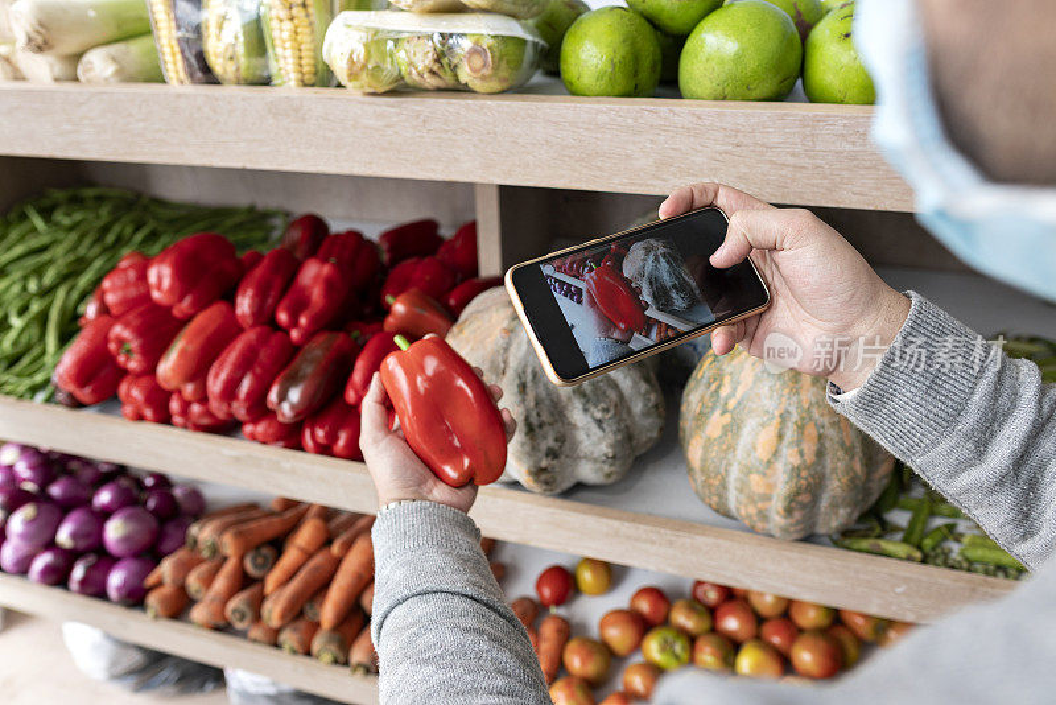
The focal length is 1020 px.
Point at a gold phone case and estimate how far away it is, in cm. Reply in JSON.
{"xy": [638, 354], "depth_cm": 71.1}
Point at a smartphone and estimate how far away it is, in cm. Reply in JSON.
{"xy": [630, 295], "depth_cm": 71.4}
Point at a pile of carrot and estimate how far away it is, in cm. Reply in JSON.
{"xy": [279, 580], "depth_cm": 115.5}
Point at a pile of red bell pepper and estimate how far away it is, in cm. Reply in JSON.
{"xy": [269, 330], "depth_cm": 105.2}
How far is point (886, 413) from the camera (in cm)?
68.0
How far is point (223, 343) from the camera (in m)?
1.051
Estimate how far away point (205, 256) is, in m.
1.092
